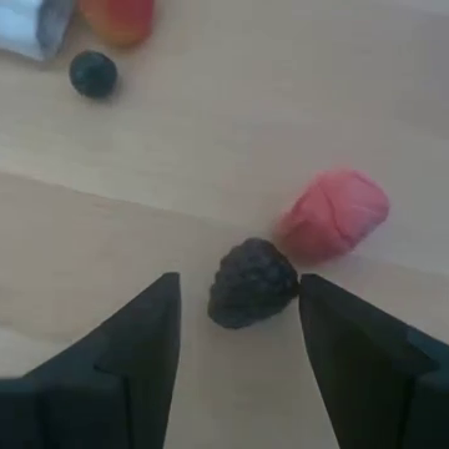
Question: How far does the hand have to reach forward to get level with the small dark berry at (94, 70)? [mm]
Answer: 47 millimetres

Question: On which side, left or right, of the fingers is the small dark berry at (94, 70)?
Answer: left

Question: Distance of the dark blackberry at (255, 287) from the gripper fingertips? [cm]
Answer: 0.5 centimetres

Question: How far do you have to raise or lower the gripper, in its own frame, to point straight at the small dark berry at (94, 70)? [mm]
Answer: up 56 millimetres

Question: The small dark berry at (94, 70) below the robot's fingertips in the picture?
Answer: no

